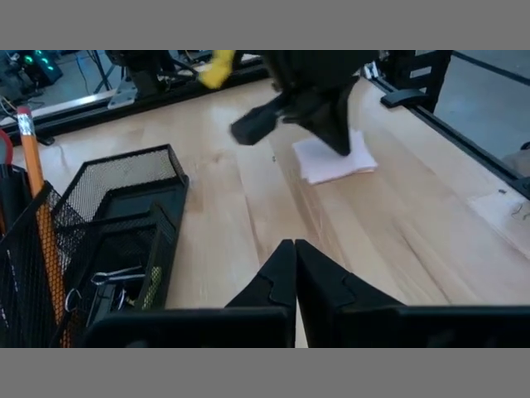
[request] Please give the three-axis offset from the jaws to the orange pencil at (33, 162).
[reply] 0.172 metres to the left, 0.018 metres up, 0.085 metres forward
